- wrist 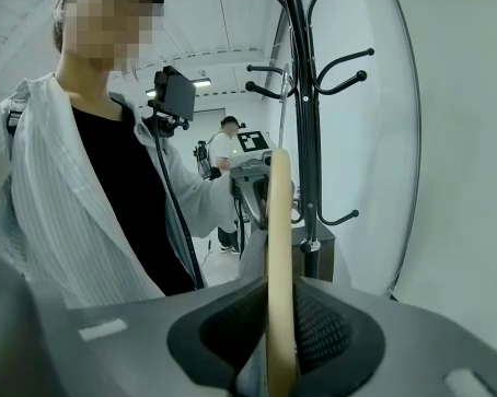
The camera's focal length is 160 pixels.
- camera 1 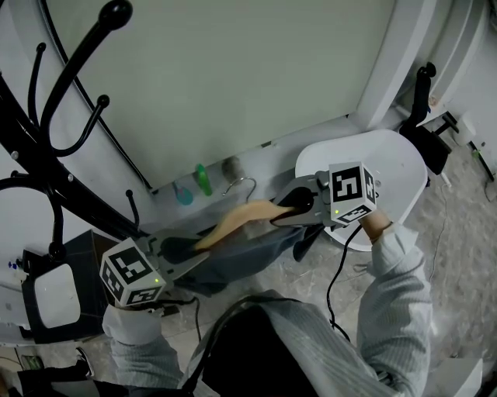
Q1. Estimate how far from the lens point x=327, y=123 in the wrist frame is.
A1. 3.1 ft.

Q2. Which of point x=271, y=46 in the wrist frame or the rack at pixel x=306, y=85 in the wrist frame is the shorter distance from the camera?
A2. The rack at pixel x=306, y=85 in the wrist frame.

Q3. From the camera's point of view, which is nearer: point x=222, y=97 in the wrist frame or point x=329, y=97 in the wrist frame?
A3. Point x=329, y=97 in the wrist frame.

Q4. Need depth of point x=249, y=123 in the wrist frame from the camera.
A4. 13.6 ft.

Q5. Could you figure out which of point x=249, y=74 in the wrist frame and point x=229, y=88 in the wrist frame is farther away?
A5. Point x=229, y=88 in the wrist frame.

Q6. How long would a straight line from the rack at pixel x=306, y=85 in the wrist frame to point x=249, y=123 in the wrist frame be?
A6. 13.7 ft.

